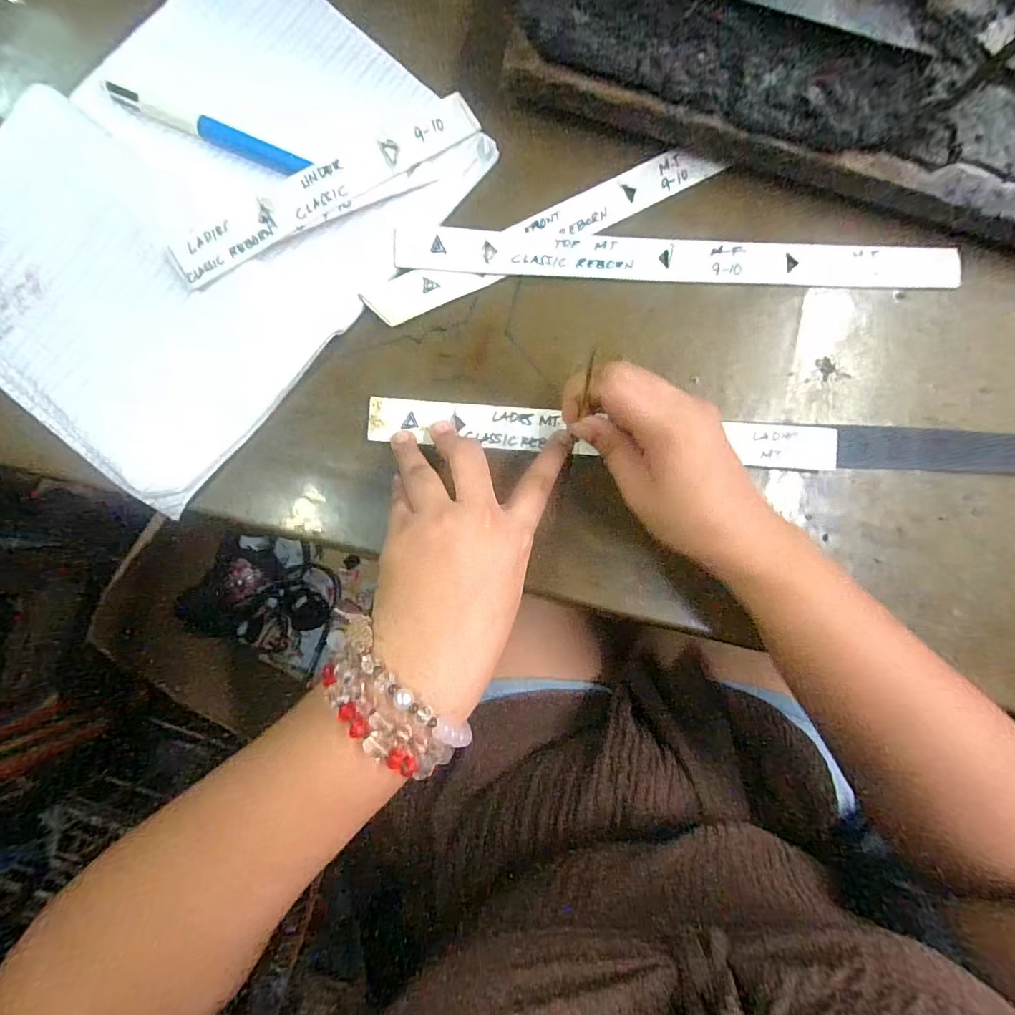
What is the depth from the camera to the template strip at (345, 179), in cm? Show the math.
Edges: (177, 268), (473, 114)
Actual span across the line of sight ≈ 19.0 cm
Apparent span = √((473 - 177)² + (268 - 114)²) = 334 px
Focal length ≈ 480 px
Depth = focal length × actual span / apparent span = 480 × 19.0 / 334 = 27.3 cm
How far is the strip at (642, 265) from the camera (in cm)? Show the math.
Edges: (393, 251), (962, 272)
Actual span across the line of sight ≈ 34.9 cm
Apparent span = √((962 - 393)² + (272 - 251)²) = 569 px
Depth = focal length × actual span / apparent span = 480 × 34.9 / 569 = 29.4 cm
